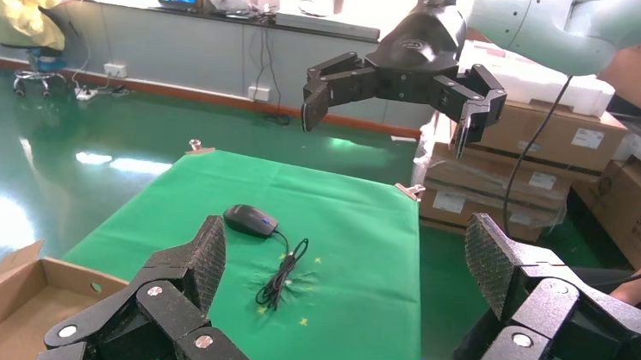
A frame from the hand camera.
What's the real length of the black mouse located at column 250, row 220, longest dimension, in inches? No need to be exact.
Approx. 4 inches
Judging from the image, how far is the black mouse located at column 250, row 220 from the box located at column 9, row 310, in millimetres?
Approx. 360 millimetres
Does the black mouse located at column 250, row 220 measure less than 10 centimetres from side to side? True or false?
True
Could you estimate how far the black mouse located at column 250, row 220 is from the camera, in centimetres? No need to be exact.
Approx. 68 centimetres
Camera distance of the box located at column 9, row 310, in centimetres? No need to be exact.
Approx. 50 centimetres
